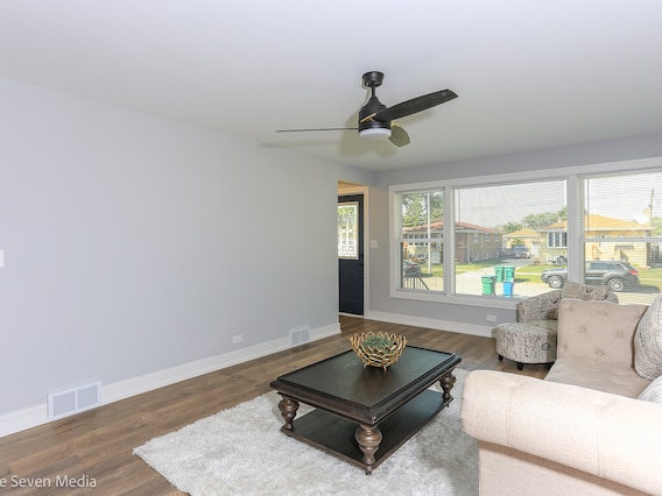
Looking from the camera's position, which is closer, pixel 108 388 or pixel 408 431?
pixel 408 431

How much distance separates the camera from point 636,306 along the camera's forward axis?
265 centimetres

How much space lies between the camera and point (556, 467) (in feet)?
4.08

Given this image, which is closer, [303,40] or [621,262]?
[303,40]

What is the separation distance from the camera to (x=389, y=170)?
6.24 meters

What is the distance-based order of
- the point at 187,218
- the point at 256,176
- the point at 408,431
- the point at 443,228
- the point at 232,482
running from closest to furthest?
the point at 232,482, the point at 408,431, the point at 187,218, the point at 256,176, the point at 443,228

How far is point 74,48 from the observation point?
2233 millimetres

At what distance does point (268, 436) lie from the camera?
2.51 meters

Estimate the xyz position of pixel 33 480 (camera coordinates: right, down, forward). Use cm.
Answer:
(-164, 128, 205)

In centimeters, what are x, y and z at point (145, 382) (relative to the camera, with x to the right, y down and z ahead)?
(-166, 120, 337)

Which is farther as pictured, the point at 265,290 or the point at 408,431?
the point at 265,290

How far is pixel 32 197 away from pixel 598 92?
4390mm

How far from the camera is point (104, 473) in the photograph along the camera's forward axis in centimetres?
211

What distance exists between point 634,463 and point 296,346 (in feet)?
13.4

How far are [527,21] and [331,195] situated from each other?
3508mm

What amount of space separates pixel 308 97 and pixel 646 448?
2857mm

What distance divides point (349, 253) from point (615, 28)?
16.8ft

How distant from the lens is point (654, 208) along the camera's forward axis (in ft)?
14.5

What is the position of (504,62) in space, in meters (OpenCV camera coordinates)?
(1.13, -1.22, 2.56)

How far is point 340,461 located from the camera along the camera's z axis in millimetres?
2220

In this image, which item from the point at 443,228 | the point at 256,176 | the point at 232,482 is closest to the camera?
the point at 232,482

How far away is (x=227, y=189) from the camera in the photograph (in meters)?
4.07

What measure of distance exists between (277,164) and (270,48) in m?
2.35
